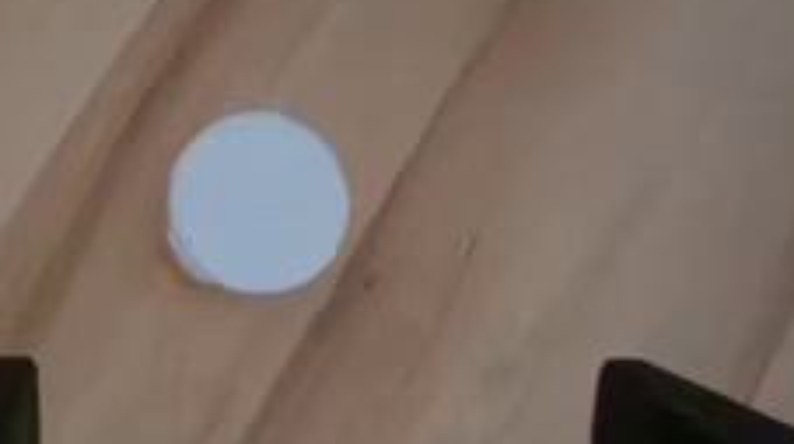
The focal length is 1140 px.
Input: Determine the physical width of the white cap at (260, 183). Give it in centimetres. Digits only.
Output: 4.4
